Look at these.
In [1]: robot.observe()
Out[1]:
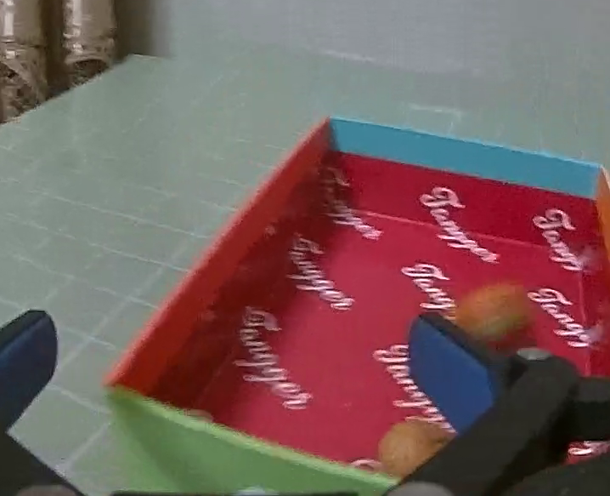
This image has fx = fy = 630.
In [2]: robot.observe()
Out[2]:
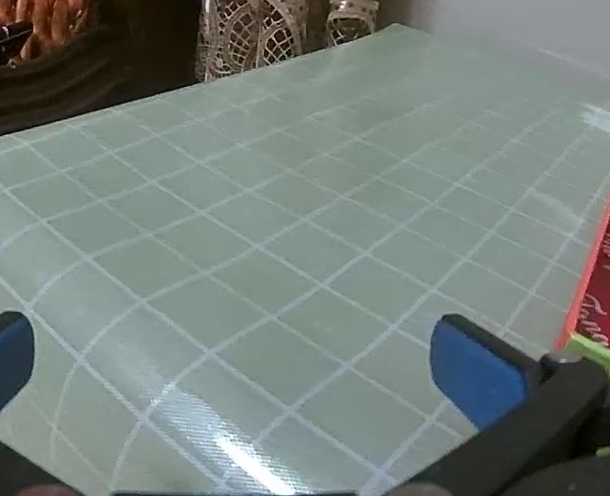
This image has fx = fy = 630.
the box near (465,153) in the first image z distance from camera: 0.343m
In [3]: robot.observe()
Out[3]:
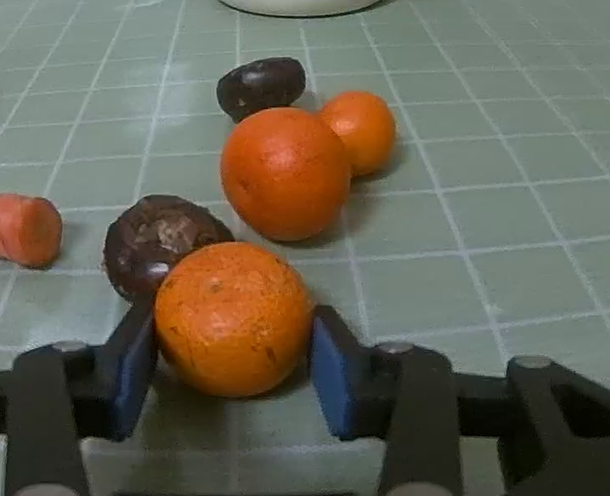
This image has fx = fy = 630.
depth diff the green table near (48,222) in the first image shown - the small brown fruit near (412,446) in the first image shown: 0.148m
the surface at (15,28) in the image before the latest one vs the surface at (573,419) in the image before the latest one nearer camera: The surface at (573,419) in the image before the latest one
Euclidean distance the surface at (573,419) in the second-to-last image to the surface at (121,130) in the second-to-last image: 0.327m
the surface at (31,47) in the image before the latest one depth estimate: 0.774m
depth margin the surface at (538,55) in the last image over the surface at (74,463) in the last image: 0.251m
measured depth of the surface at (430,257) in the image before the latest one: 0.295m
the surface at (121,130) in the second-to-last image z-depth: 0.359m
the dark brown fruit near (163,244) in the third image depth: 0.170m
